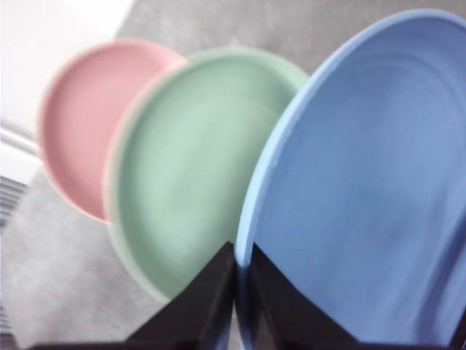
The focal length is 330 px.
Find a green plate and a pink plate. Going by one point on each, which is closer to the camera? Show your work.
Green plate: at (188, 149), depth: about 24.1 cm
Pink plate: at (89, 96), depth: about 35.4 cm
Comparison: 24.1 < 35.4
Closer: green plate
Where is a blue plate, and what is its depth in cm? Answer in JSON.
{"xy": [354, 207], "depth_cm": 16.3}
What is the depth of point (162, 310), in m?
0.077
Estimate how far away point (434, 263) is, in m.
0.187
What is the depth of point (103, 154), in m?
0.373
